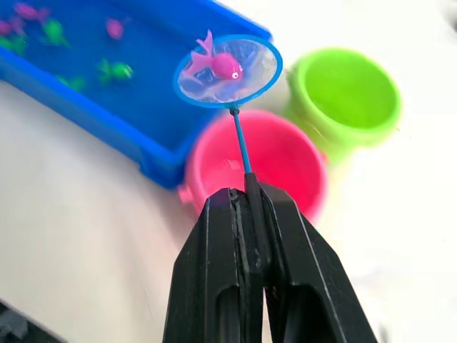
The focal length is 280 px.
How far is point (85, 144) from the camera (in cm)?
29.7
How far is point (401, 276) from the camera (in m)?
0.308
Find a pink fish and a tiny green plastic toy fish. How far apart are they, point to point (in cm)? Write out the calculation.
Pink fish: at (226, 68), depth ≈ 19.4 cm
Tiny green plastic toy fish: at (121, 71), depth ≈ 30.9 cm
Difference in the image plane ≈ 12.3 cm
Depth difference = 30.9 − 19.4 = 11.5 cm
Straight-line distance = √(difference in the image plane² + depth difference²) = √(12.3² + 11.5²) = 16.8 cm
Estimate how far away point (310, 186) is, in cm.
24.4
